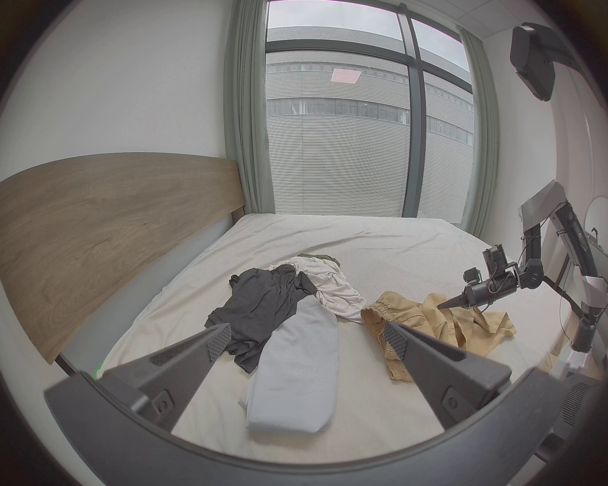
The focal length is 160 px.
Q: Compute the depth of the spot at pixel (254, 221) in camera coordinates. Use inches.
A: 47.3
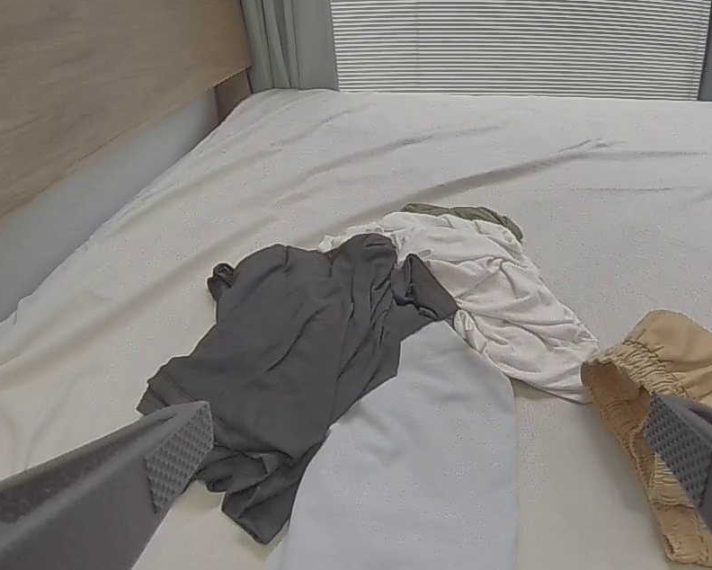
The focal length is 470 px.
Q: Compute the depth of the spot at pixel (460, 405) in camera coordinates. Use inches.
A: 16.2
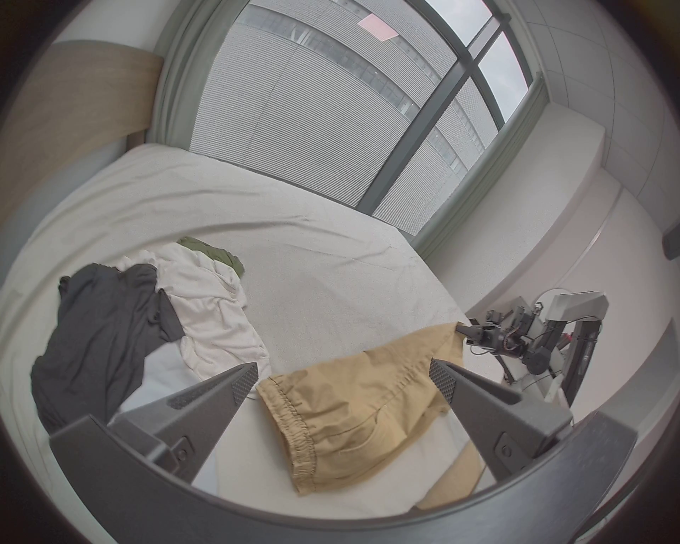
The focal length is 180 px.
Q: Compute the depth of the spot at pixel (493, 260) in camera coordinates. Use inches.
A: 61.0
